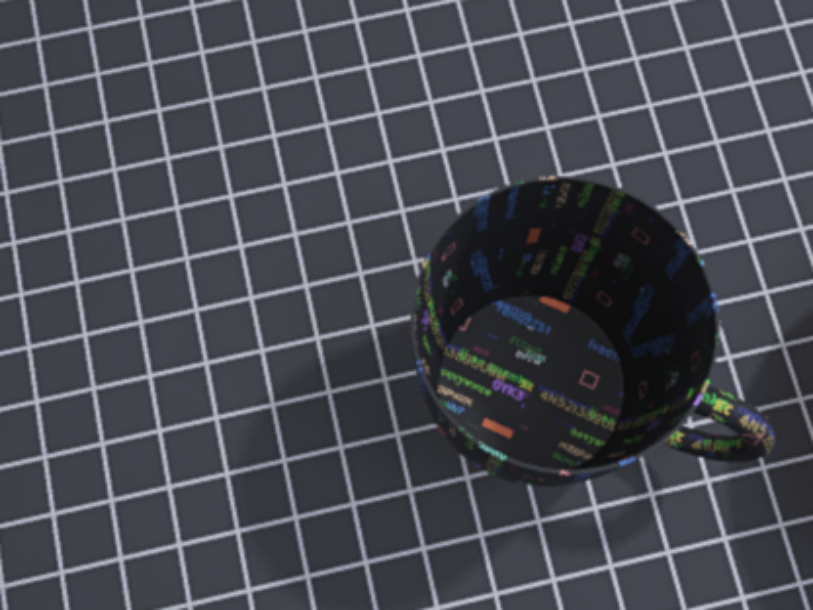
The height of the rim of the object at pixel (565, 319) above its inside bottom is 10 cm.
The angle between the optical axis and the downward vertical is 17 degrees.
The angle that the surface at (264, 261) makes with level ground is 0 degrees.
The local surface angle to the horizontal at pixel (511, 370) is 0 degrees.
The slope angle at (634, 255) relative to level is 88 degrees.
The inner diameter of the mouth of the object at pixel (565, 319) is 9 cm.
